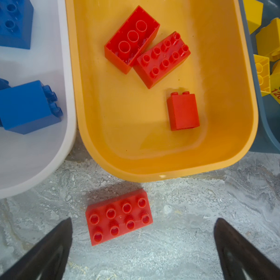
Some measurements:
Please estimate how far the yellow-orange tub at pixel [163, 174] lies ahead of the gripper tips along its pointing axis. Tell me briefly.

About 3.8 centimetres, forward only.

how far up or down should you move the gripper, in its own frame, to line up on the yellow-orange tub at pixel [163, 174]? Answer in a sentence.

I'd say 0.7 centimetres up.

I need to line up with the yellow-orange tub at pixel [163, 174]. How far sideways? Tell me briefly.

1.7 centimetres right or so.

